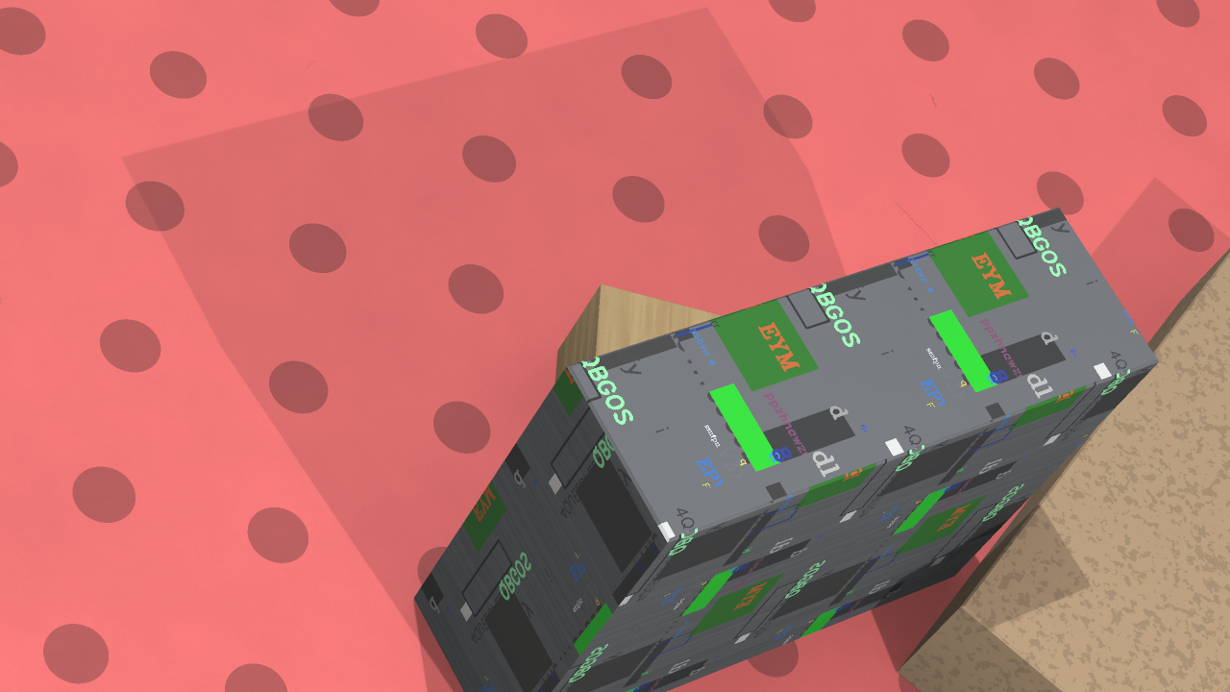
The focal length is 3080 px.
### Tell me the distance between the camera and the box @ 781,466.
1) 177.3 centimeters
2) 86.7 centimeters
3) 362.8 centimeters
2)

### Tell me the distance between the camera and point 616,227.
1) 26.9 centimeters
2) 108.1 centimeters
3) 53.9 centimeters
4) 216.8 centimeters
2)

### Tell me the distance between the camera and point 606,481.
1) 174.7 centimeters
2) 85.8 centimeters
2)

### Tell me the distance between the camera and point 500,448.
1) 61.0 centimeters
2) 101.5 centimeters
2)

